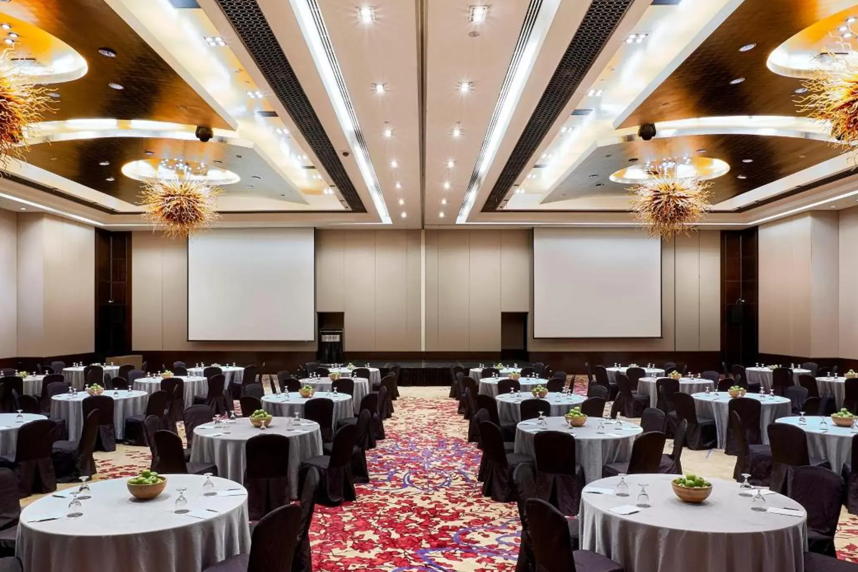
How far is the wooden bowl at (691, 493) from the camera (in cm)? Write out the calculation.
Opposite edges: (671, 486), (711, 491)
Actual span ≈ 26.5 cm
Apparent span = sqrt((711 - 671)^2 + (491 - 486)^2) = 40 px
Focal length ≈ 620 px
Distance = focal length * actual span / apparent span = 620 * 26.5 / 40 = 410.8 cm
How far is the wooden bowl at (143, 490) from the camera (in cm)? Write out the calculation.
Opposite edges: (126, 486), (166, 485)
Actual span ≈ 26.3 cm
Apparent span = sqrt((166 - 126)^2 + (486 - 485)^2) = 40 px
Distance = focal length * actual span / apparent span = 620 * 26.3 / 40 = 407.6 cm
